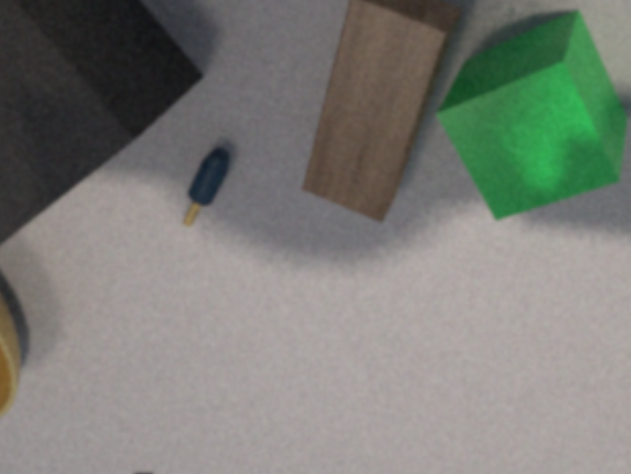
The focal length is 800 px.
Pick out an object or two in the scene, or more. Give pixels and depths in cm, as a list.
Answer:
- block [536,119]: 21.8 cm
- plug [207,182]: 31.3 cm

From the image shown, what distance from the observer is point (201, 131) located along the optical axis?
31.4cm

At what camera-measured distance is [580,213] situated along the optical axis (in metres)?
0.273

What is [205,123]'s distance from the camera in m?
0.311

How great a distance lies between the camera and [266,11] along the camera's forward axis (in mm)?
274

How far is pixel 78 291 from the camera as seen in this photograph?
15.69 inches

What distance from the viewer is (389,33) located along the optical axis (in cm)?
24.0

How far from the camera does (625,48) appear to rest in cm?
23.6
